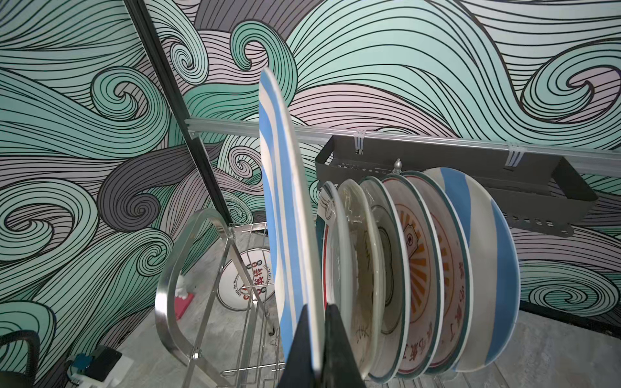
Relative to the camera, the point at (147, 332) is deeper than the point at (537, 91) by 0.223 m.
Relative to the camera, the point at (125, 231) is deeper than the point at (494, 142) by 0.179 m.
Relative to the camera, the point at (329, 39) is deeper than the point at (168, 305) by 0.215 m.
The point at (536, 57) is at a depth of 0.332 m.
